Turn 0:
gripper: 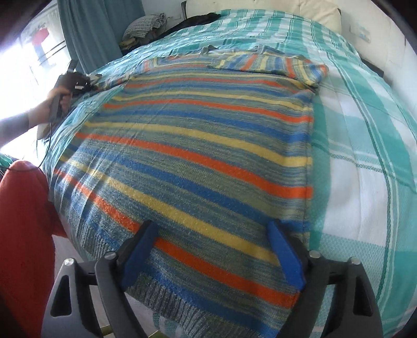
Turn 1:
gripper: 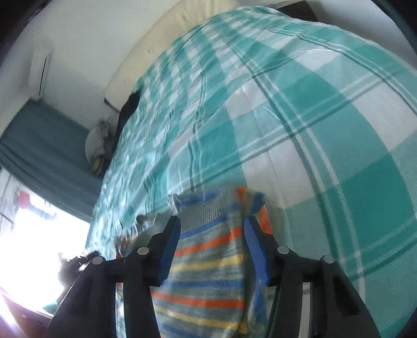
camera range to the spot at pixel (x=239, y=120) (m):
0.241
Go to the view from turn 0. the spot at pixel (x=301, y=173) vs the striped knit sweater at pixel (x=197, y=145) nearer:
spot at pixel (x=301, y=173)
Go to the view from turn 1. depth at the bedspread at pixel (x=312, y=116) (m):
0.152
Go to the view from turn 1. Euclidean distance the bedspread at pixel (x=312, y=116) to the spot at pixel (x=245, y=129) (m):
0.102
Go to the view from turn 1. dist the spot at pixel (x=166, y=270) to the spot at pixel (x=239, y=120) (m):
0.231
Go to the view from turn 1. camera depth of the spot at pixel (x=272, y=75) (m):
0.229
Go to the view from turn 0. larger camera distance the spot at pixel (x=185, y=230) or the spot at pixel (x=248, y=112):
spot at pixel (x=248, y=112)
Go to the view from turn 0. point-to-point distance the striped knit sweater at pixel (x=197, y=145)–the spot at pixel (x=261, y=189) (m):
0.068
